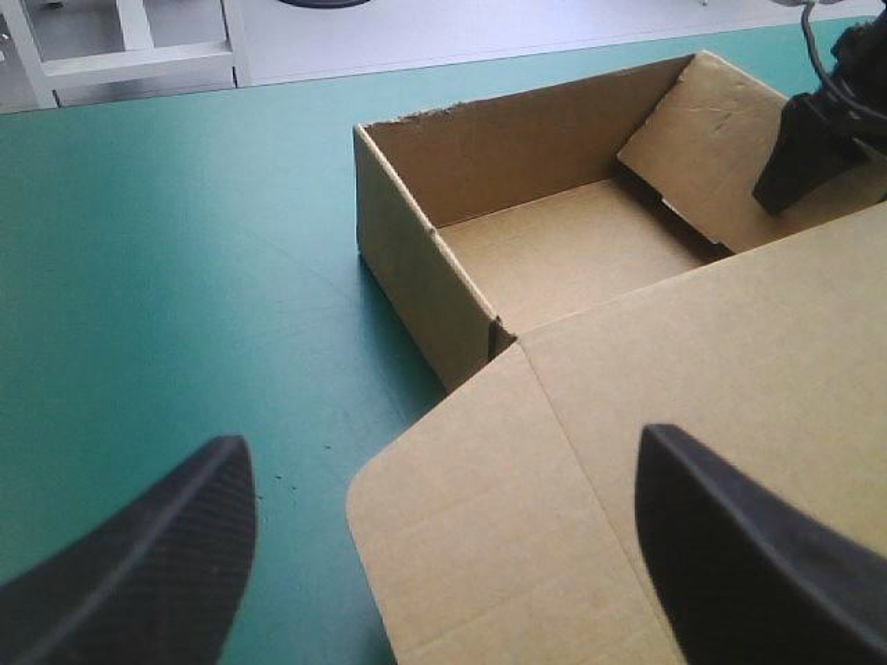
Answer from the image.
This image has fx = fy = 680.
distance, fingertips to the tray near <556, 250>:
15.6 inches
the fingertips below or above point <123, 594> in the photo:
above
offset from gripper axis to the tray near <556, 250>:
right by 3.5 inches, then down by 2.9 inches
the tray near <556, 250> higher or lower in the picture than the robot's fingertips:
higher
